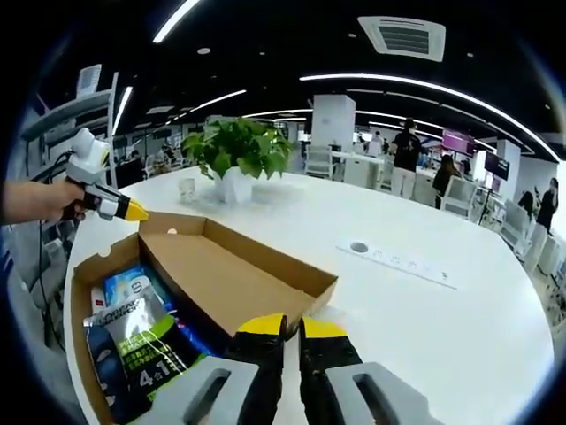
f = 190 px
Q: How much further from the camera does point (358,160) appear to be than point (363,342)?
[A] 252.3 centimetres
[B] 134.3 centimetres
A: A
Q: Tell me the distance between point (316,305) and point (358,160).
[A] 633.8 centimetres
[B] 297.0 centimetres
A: B
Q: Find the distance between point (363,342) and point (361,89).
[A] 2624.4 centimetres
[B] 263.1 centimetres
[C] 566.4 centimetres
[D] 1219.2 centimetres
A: C
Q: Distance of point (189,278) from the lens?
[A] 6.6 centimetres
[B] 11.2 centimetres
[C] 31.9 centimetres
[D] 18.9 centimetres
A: D
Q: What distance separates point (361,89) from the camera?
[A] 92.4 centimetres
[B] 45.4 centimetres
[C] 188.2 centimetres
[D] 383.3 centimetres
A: D
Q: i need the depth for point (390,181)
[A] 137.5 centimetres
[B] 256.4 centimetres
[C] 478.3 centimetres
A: B
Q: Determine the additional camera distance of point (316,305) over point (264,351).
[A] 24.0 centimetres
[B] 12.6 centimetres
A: B
